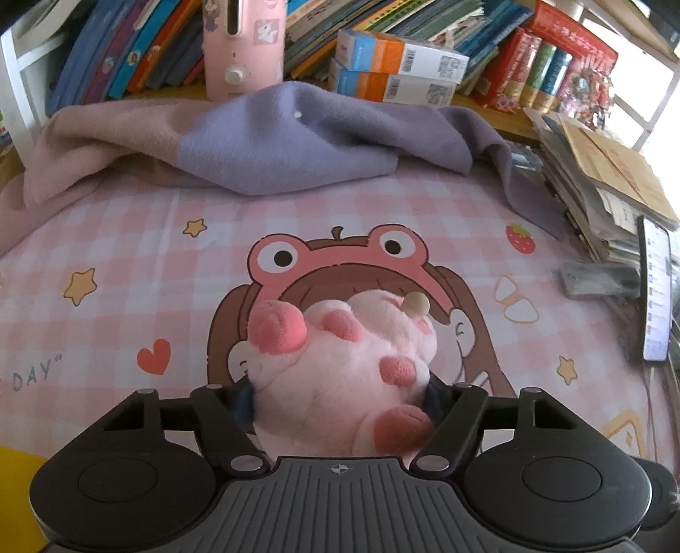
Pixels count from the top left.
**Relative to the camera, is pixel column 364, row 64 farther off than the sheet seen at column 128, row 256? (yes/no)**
yes

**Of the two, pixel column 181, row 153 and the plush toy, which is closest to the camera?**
plush toy

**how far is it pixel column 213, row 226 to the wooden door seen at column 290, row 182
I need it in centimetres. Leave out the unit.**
not in frame

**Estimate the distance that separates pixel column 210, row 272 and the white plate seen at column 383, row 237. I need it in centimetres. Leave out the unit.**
can't see any white plate

